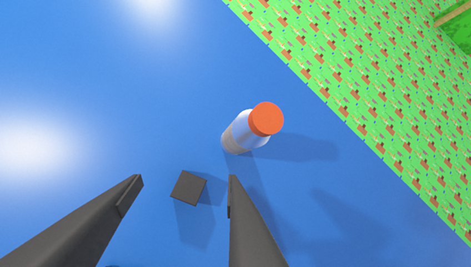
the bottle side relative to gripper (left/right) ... right
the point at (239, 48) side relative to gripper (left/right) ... right
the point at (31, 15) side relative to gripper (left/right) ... left
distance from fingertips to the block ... 8.5 cm
